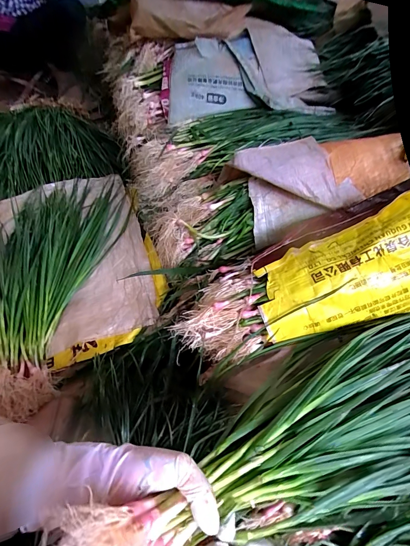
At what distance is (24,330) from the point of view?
2.267ft

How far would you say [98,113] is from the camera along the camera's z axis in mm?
1268

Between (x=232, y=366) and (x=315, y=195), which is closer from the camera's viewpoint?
(x=232, y=366)

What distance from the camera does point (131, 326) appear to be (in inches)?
26.63

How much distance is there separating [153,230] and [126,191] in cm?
26.8

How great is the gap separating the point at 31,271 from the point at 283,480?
0.711 meters

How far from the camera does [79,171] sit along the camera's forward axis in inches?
38.75

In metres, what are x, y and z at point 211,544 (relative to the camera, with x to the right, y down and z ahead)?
(0.006, 0.230, 0.265)

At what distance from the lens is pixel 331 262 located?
0.479 metres

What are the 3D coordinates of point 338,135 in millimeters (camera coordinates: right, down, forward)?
(305, -316, 716)

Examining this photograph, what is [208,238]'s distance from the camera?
65.4 cm

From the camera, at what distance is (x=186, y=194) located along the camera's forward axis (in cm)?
70.5

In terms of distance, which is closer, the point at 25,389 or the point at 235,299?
the point at 235,299

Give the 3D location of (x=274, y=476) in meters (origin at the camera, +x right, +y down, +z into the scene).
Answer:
(0.069, 0.201, 0.309)

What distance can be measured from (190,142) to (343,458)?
0.694m

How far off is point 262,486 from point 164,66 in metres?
0.898

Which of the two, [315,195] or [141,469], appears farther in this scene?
[315,195]

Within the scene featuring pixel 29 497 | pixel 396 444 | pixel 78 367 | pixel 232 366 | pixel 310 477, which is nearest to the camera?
pixel 29 497

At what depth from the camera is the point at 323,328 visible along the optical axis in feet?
1.568

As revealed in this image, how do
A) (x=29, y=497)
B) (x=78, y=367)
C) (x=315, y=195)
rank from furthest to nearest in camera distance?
(x=78, y=367)
(x=315, y=195)
(x=29, y=497)

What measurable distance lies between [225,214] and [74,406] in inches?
19.60

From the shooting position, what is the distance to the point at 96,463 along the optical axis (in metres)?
0.285

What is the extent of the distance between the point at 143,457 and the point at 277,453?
13.8cm
